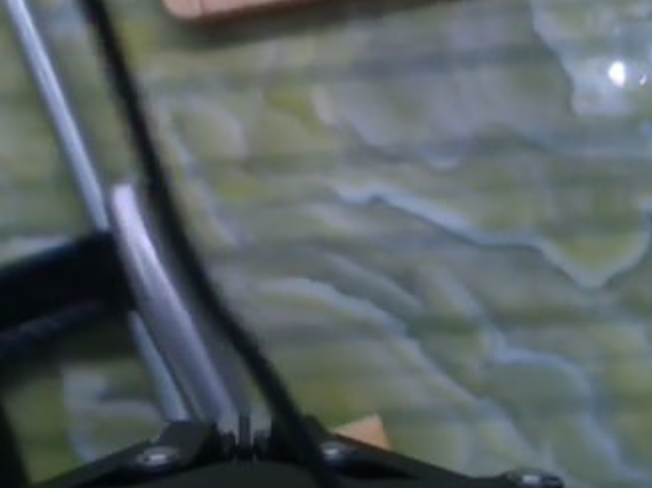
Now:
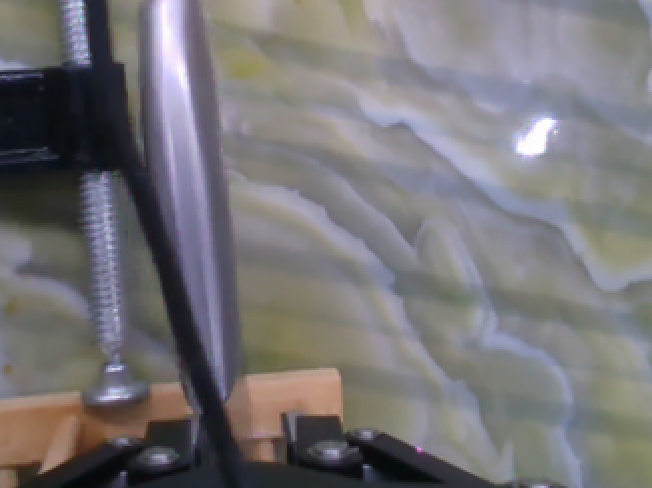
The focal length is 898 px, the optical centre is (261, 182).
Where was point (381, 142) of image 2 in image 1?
[363, 217]
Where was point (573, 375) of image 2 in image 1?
[584, 368]
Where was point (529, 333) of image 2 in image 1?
[535, 343]
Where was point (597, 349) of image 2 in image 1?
[598, 341]
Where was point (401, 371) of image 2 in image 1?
[435, 403]
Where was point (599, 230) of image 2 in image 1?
[568, 239]
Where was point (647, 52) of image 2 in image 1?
[564, 81]
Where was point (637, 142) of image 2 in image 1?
[578, 157]
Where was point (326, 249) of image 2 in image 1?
[342, 318]
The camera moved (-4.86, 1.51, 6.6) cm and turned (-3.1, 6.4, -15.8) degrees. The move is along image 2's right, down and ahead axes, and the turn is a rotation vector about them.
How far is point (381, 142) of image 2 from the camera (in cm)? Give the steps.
Same point in image 1: (363, 217)
Lens distortion: small
With the camera's turn undone = (363, 217) rotated by (3.1, -6.4, 15.8) degrees = (257, 181)
Disparity in x = 257 - 381 = -124 px
Pixels from centre = 257 - 261 = -4 px
Depth = (focal length * move right - pixels from centre * move ahead) / disparity = (898 * (-4.86) - (-4) * 6.6) / (-124) = (-4364.28 - (-26.4)) / (-124) = -4337.88 / (-124) = 35.0 cm
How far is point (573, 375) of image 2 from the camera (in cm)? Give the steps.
Same point in image 1: (584, 368)
Lens distortion: small
With the camera's turn undone = (584, 368) rotated by (3.1, -6.4, 15.8) degrees = (420, 378)
Disparity in x = 420 - 573 = -153 px
Pixels from centre = 420 - 261 = 159 px
Depth = (focal length * move right - pixels from centre * move ahead) / disparity = (898 * (-4.86) - 159 * 6.6) / (-153) = (-4364.28 - 1049.4) / (-153) = -5413.68 / (-153) = 35.4 cm
